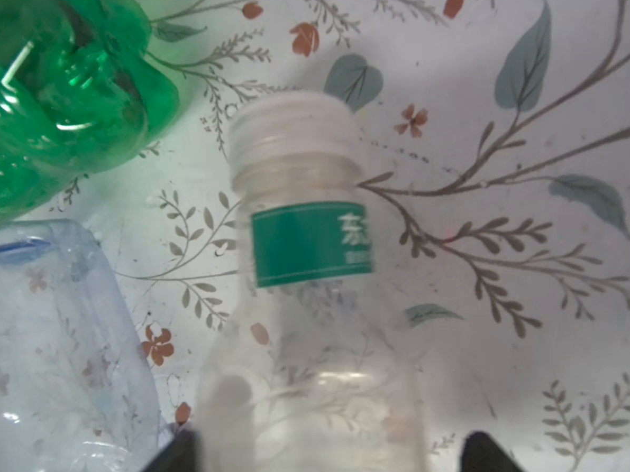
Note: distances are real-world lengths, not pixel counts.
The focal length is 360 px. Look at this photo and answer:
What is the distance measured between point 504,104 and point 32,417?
0.582 feet

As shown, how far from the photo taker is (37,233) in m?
0.132

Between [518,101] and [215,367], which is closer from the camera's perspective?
[518,101]

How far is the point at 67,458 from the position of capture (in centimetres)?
11.3

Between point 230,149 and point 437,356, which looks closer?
point 437,356

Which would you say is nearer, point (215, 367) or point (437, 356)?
point (437, 356)

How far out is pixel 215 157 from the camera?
147mm

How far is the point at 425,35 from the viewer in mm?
124

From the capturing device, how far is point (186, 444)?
0.287 ft

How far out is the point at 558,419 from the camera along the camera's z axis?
0.367 feet

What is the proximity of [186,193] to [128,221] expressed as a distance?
3.1 cm

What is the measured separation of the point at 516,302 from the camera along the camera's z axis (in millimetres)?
116

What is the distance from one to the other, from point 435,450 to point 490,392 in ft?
0.092

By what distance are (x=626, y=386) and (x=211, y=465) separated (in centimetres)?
12.7

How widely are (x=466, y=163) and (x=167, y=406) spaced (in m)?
0.151

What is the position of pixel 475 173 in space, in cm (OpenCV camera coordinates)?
(5.5, -2.0, 11.9)

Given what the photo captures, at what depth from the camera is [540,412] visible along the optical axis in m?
0.113

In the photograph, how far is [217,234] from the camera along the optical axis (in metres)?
0.147

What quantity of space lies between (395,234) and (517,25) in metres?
0.075

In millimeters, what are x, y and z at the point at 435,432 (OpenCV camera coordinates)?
(43, 66, 123)

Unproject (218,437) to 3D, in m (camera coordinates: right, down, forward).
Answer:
(-0.024, 0.047, 0.088)
